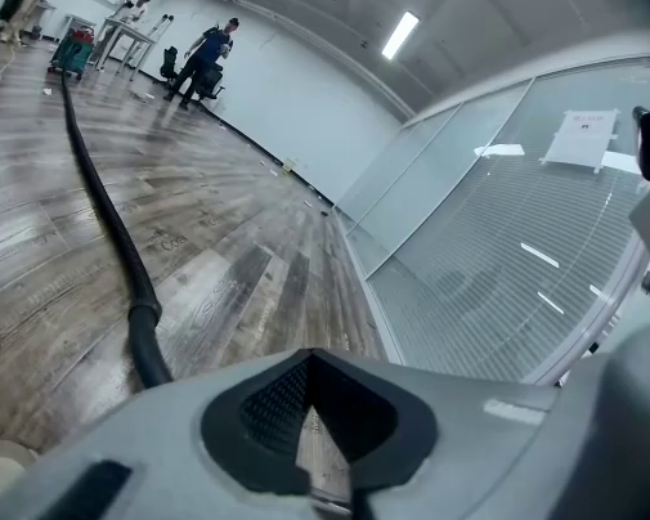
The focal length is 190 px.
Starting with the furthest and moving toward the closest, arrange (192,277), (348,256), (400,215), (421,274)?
(348,256)
(400,215)
(421,274)
(192,277)

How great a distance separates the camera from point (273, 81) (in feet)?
10.994

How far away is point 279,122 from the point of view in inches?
148.16

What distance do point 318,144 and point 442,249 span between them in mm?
3966

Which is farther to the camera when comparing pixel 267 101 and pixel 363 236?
pixel 267 101

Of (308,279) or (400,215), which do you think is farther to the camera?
(400,215)

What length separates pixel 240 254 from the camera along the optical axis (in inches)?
26.29

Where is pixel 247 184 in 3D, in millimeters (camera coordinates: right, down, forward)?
(-589, -585, 1379)

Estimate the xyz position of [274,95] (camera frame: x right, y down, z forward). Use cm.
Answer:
(-104.5, -367.3, 349.2)

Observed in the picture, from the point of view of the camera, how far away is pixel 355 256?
6.359 feet

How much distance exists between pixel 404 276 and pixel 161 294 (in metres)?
1.211

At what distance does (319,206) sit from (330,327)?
8.966 ft

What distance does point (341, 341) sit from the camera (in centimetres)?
71.2

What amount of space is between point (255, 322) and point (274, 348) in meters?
0.086

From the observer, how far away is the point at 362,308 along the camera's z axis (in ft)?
3.636

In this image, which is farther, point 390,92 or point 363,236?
point 390,92

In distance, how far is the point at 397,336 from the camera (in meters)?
0.962

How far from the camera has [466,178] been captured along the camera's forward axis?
1168 mm

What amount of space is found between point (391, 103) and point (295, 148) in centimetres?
248.0

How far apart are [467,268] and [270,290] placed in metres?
0.890

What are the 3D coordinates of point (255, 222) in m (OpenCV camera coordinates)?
(-0.364, -0.201, 0.978)

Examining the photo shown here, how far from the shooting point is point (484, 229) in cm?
85.5

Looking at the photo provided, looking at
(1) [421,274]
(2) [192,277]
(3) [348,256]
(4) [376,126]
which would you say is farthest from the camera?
(4) [376,126]
